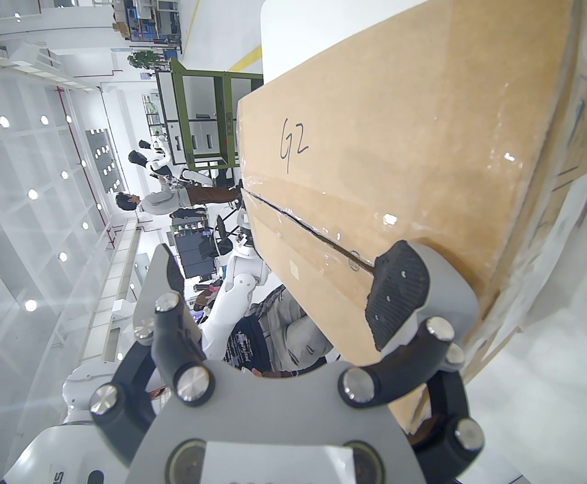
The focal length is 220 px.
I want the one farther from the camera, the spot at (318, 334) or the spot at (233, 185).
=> The spot at (233, 185).
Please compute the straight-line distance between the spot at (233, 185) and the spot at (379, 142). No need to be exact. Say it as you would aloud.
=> Three hundred fifty-nine centimetres.
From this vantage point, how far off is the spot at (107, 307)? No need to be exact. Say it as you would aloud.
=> Six hundred forty centimetres.
